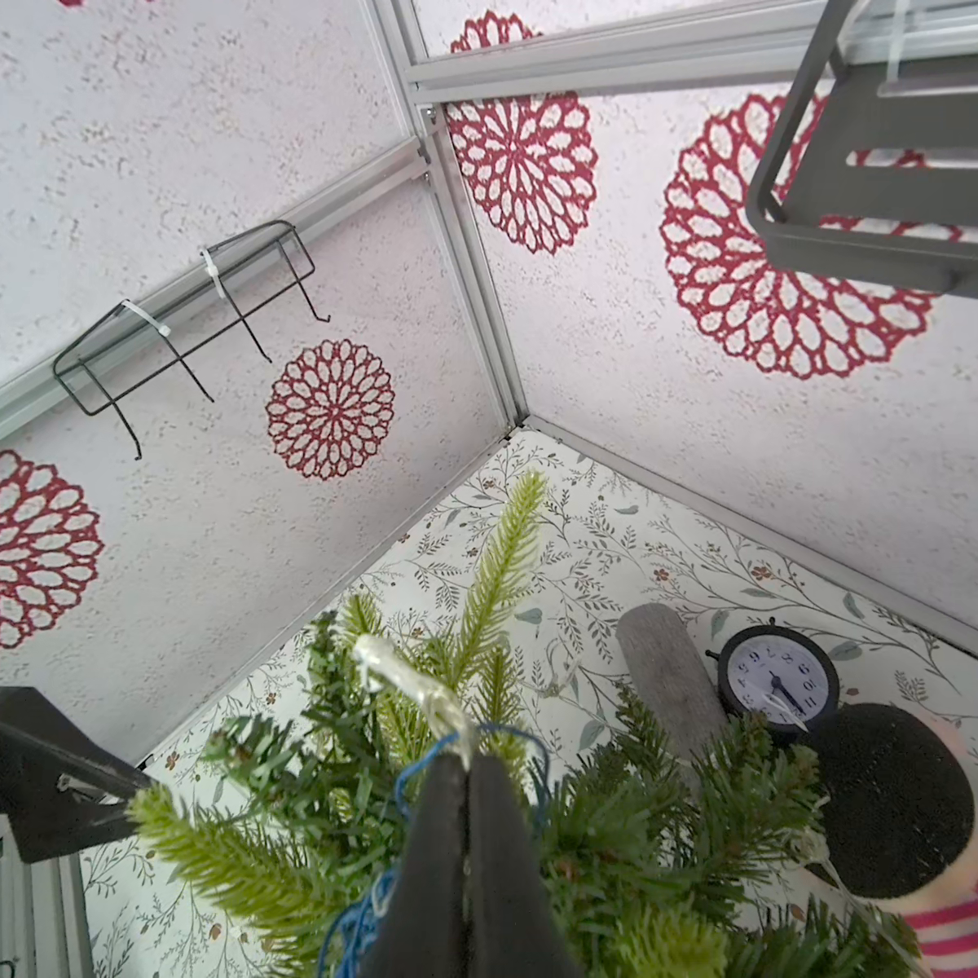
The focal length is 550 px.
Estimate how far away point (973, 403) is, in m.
0.38
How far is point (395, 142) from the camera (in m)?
0.61
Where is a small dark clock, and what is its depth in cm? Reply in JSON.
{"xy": [775, 667], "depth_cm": 45.7}
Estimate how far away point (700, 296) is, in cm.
49.2
